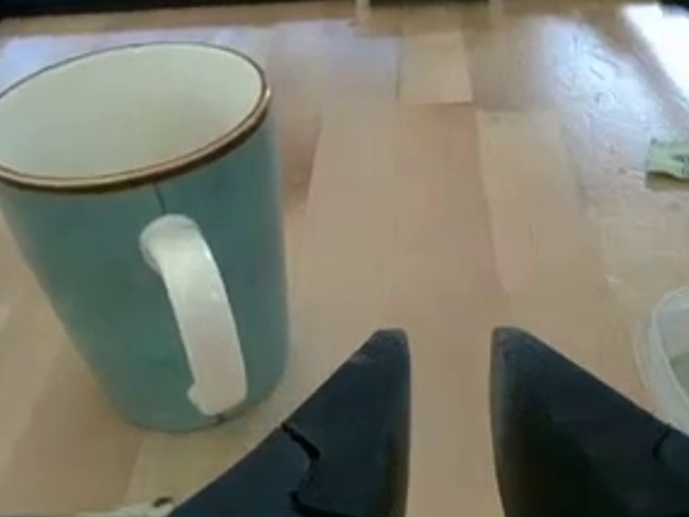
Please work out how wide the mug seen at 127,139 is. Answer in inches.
~3.2 inches

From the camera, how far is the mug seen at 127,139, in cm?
~25.8 centimeters

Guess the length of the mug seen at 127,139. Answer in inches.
~5.5 inches

